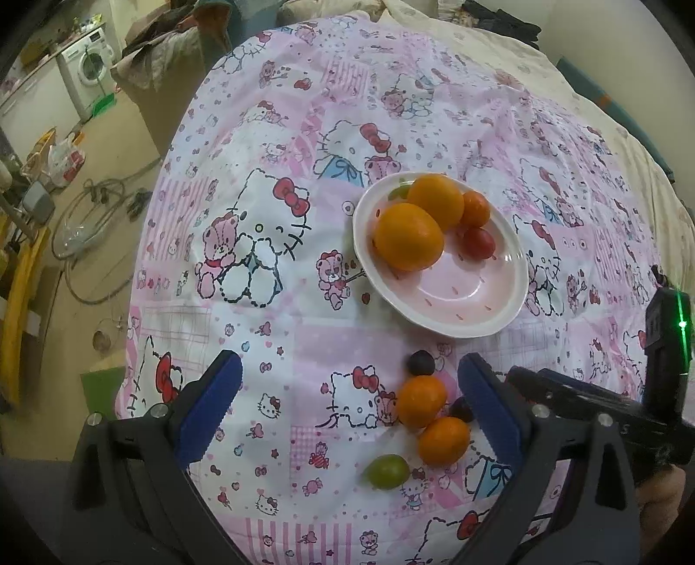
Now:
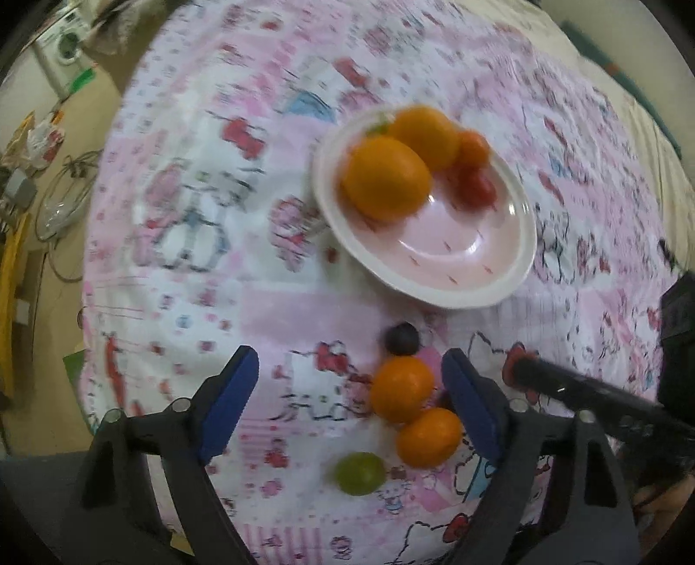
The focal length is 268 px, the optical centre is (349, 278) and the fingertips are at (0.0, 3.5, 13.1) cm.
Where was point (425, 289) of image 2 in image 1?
[438, 324]
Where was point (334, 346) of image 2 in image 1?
[367, 369]
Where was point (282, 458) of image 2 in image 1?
[324, 460]
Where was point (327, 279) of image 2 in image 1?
[362, 316]
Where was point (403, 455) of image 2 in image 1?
[423, 454]
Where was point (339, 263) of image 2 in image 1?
[371, 304]
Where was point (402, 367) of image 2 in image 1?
[422, 383]
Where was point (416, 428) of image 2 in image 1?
[433, 432]
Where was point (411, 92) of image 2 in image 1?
[424, 156]
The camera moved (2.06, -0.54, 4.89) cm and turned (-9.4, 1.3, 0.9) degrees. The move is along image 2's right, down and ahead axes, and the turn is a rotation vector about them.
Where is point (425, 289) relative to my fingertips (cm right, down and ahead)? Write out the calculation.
In image 1: (438, 324)
Lens distortion: too large to triangulate
Depth by eye ≈ 16.6 cm
Right of the camera ≈ 4.9 cm
Down from the camera ≈ 0.7 cm
Offset = (right, down, depth) - fingertips = (4.9, 0.7, 16.6) - (0.0, 3.5, 13.1) = (4.9, -2.8, 3.5) cm
Is that point where the fingertips would close? no
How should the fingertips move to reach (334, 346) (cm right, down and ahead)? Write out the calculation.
In image 1: (367, 369)
Lens distortion: too large to triangulate
Depth by eye ≈ 16.7 cm
Right of the camera = (x - centre x) × depth / focal length = (334 - 349) × 16.7 / 268 = -0.9 cm
Down from the camera = (y - centre y) × depth / focal length = (346 - 278) × 16.7 / 268 = 4.2 cm
Offset = (right, down, depth) - fingertips = (-0.9, 4.2, 16.7) - (0.0, 3.5, 13.1) = (-0.9, 0.7, 3.6) cm
Is that point where the fingertips would close? no
